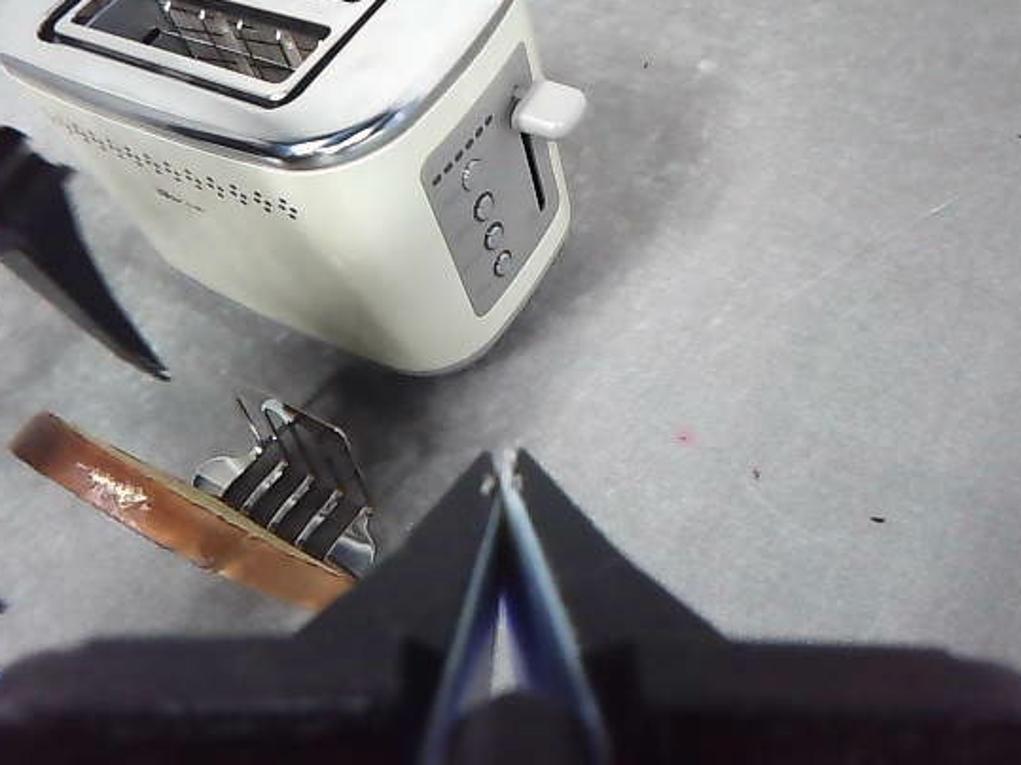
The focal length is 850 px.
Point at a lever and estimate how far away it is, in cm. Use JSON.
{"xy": [552, 108], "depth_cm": 36.4}
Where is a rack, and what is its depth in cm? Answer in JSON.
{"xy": [290, 470], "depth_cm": 43.5}
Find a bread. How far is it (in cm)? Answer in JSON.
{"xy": [165, 510], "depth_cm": 28.0}
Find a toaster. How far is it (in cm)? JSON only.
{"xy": [298, 105], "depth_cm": 32.5}
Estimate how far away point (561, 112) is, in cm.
36.2
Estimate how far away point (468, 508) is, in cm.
10.7
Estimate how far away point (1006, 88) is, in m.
0.49
